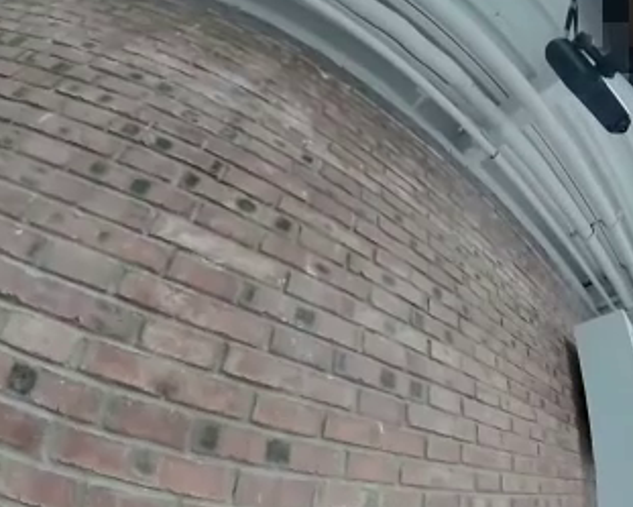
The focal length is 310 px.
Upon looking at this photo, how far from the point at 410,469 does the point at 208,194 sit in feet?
2.121

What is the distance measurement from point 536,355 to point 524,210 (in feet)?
3.070

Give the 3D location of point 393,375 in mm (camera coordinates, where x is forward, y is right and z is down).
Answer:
(564, 152, 239)

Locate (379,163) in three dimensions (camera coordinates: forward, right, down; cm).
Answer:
(98.3, 18.8, -28.5)

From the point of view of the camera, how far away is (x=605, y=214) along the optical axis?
132.5 centimetres

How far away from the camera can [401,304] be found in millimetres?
691

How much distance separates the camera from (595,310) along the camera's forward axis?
191.9 cm

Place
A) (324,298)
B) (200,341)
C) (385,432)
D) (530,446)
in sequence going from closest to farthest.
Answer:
(200,341) < (385,432) < (324,298) < (530,446)

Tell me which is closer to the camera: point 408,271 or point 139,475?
point 139,475

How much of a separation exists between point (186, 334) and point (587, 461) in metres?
1.608

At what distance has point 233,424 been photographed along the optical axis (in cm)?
38.7

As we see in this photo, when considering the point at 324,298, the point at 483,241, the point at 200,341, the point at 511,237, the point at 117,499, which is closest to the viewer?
the point at 117,499

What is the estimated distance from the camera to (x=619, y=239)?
4.504ft

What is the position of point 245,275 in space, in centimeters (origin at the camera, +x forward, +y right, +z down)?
(53.7, -12.1, 3.5)

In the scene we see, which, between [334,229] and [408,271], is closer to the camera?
[334,229]

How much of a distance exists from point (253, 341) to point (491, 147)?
1395 mm

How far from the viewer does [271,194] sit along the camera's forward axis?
0.674 m

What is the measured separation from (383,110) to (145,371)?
1228 millimetres

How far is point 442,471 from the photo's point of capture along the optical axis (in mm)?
483

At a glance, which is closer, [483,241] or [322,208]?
[322,208]

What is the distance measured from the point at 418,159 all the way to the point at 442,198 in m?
0.180

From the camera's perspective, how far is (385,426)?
489mm

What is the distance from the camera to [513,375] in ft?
2.599
